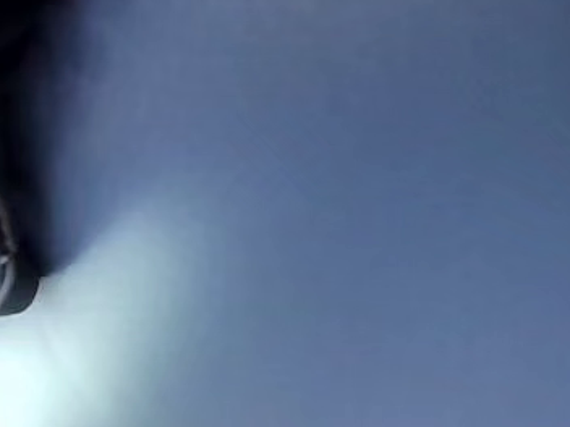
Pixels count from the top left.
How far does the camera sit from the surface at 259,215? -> 63 millimetres or so.
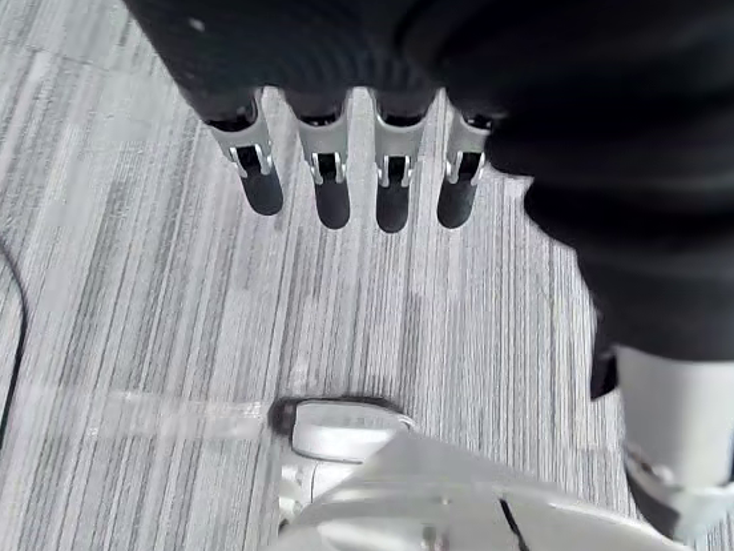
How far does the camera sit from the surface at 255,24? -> 67 millimetres or so.
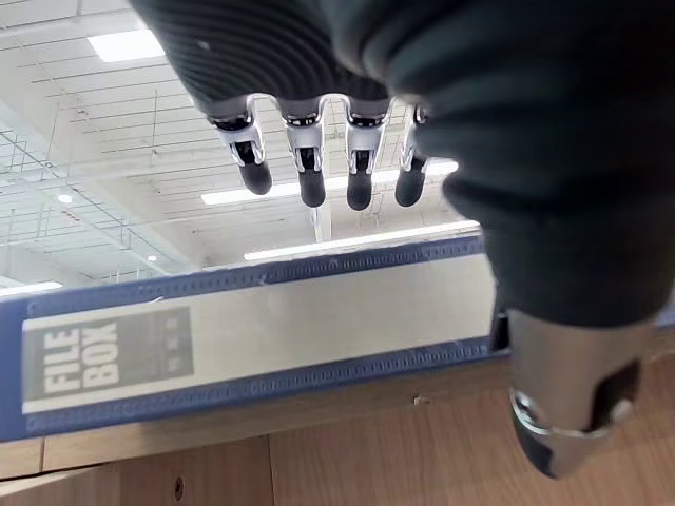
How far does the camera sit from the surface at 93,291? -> 115 millimetres or so.
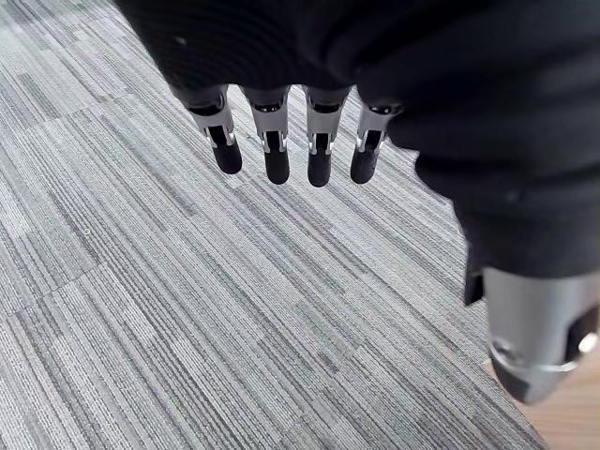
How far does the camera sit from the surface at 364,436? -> 472 millimetres or so.
